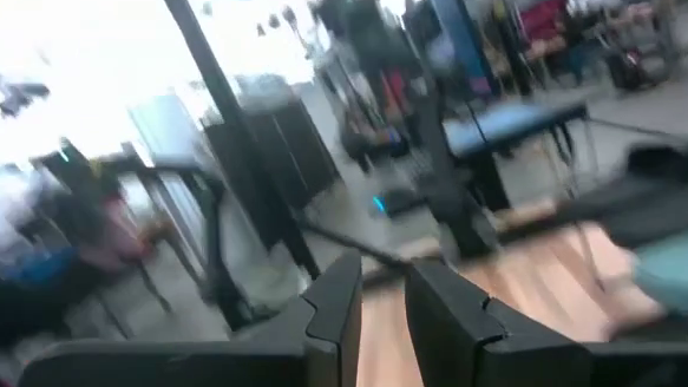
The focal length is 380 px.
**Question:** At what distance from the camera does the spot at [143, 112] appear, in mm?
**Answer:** 3098mm

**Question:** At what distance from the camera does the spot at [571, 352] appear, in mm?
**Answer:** 39mm

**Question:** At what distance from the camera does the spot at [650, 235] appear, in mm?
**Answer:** 354mm

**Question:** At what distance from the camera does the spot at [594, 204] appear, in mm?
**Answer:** 437mm

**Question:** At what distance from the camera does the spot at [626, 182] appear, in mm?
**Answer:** 456mm

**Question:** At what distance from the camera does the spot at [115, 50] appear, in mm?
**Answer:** 3322mm

